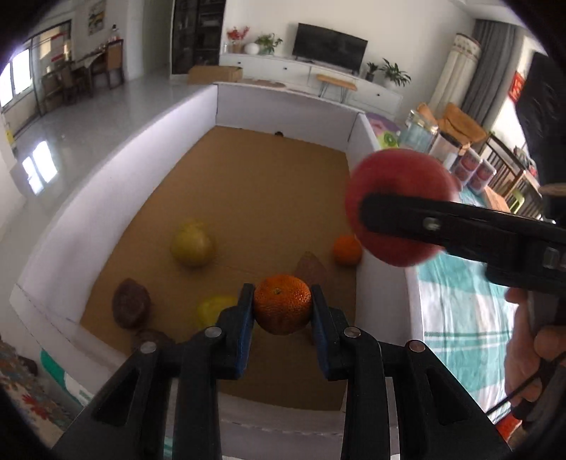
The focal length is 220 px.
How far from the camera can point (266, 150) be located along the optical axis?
36.8cm

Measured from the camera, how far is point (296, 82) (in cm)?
221.7

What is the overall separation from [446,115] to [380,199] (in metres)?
2.772

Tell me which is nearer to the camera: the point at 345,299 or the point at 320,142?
the point at 345,299

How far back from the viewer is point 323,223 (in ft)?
0.923

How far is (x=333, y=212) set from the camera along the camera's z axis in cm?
29.7

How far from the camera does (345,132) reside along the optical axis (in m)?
0.380

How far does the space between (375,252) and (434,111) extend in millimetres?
3058

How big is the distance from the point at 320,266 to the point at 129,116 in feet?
8.004

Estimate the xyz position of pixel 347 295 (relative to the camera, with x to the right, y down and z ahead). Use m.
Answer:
(0.073, 0.066, 0.223)

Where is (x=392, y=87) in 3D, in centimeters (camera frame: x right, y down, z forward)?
(139.6, -182.4, 199.3)

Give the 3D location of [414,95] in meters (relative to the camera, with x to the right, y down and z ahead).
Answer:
(1.764, -1.830, 2.036)

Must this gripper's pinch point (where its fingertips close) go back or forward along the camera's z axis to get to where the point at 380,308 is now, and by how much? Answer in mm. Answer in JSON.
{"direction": "forward", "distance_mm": 30}

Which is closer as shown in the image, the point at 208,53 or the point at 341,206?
the point at 341,206

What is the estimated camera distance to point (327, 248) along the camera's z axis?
25.8 cm

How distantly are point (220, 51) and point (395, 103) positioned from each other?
233.7cm

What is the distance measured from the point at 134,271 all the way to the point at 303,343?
0.188 metres

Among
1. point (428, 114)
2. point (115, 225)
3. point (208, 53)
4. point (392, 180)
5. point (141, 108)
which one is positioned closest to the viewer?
point (392, 180)

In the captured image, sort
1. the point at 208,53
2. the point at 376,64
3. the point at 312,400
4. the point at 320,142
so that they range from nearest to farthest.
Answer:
the point at 312,400 < the point at 320,142 < the point at 376,64 < the point at 208,53

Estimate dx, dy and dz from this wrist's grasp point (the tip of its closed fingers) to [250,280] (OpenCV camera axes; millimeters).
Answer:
(-30, 12, 86)

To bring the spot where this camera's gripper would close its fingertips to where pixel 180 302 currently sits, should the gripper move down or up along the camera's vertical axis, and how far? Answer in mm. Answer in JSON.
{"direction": "down", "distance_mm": 30}

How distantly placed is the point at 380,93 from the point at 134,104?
2.955m

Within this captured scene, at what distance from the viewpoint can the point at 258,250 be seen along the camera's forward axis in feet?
0.788

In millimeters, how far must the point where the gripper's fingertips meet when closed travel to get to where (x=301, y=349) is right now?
90

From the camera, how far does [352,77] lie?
6.607 feet

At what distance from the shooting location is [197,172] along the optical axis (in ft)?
0.996

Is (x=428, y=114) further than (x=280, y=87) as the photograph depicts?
No
